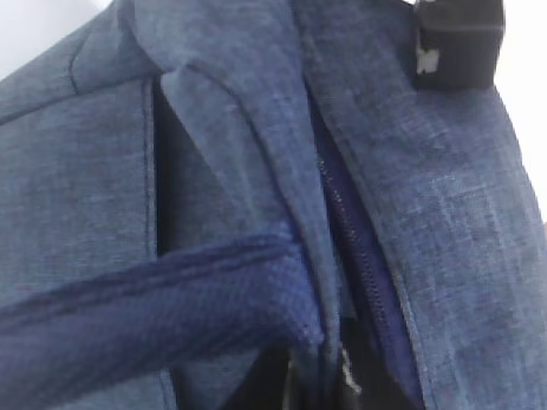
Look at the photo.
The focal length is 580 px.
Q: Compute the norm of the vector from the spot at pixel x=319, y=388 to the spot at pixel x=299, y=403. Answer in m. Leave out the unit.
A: 0.006
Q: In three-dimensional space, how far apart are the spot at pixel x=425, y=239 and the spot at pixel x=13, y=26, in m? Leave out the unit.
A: 0.222
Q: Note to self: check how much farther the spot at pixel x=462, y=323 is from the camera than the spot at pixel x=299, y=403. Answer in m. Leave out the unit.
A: 0.035
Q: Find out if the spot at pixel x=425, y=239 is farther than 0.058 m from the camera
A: Yes.
